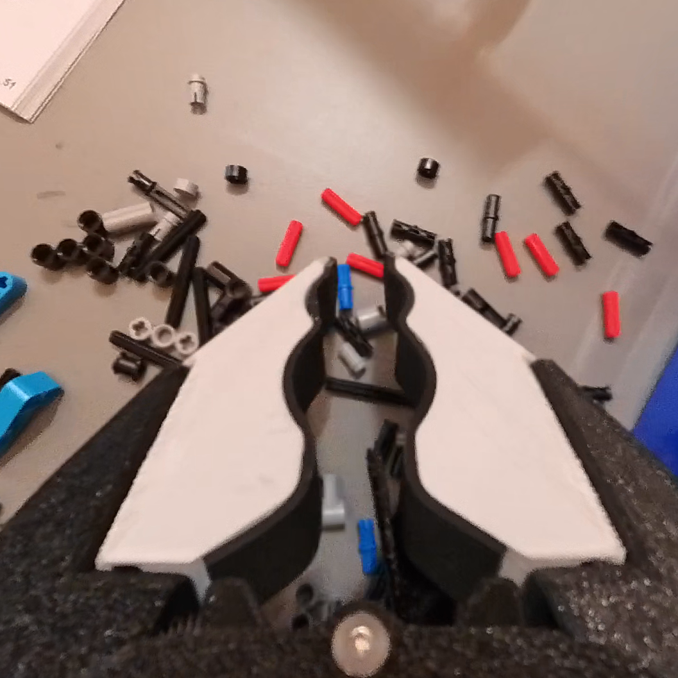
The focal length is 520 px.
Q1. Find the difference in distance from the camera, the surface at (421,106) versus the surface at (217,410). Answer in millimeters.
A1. approximately 94 mm

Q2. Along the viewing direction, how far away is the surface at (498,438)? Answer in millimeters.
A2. approximately 79 mm

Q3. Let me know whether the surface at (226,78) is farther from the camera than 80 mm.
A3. yes

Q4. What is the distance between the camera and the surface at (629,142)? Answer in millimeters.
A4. approximately 179 mm

